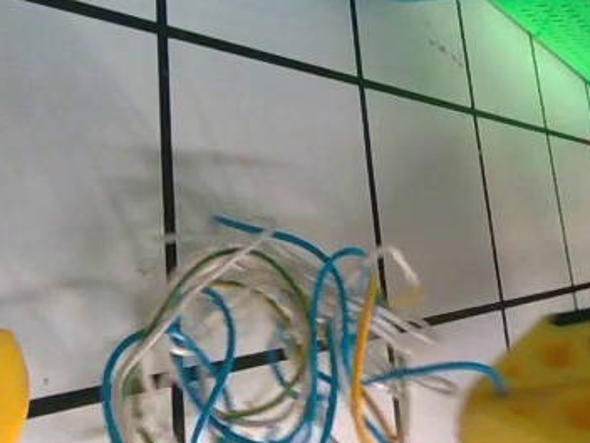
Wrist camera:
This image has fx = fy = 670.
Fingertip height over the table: 9.4 centimetres
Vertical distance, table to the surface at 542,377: 8.0 centimetres
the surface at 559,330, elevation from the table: 8.0 centimetres
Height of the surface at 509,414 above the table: 7.5 centimetres
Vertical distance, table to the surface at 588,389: 9.1 centimetres
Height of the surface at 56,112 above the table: 0.0 centimetres
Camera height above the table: 15.6 centimetres
